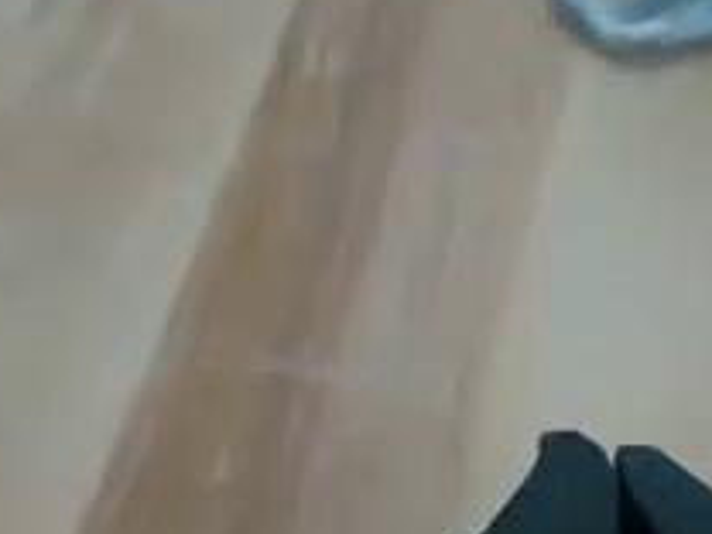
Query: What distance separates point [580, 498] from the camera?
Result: 3.4 in
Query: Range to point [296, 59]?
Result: 6.7 in
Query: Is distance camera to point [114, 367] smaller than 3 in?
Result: no
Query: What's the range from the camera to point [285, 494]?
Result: 5.3 in
